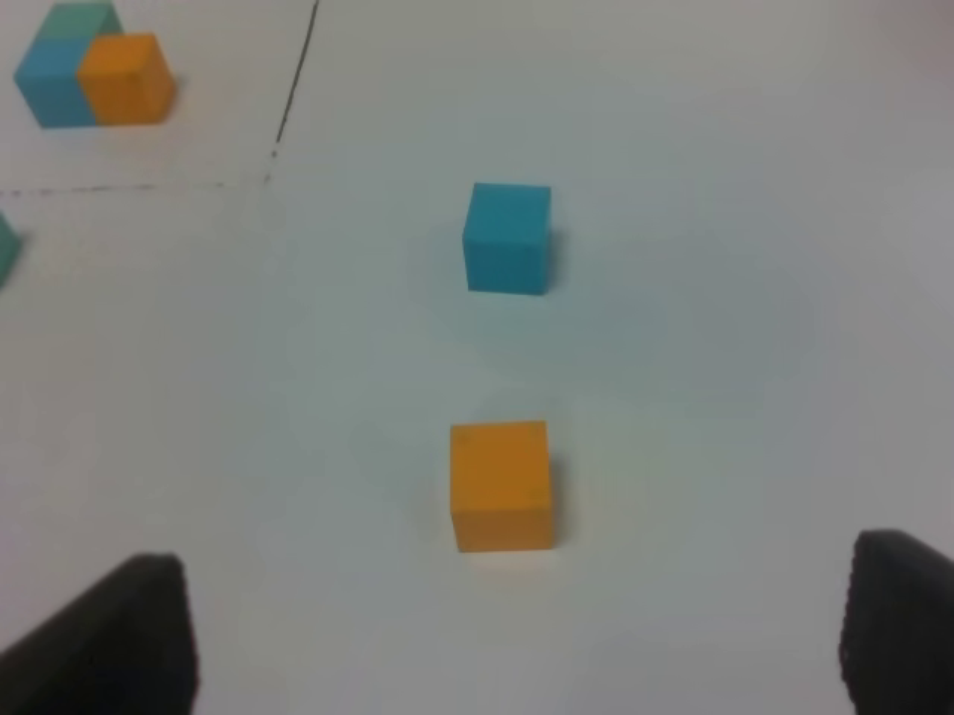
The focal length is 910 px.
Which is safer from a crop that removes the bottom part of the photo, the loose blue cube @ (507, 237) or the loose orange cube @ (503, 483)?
the loose blue cube
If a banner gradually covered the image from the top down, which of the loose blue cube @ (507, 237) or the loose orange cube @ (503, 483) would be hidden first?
the loose blue cube
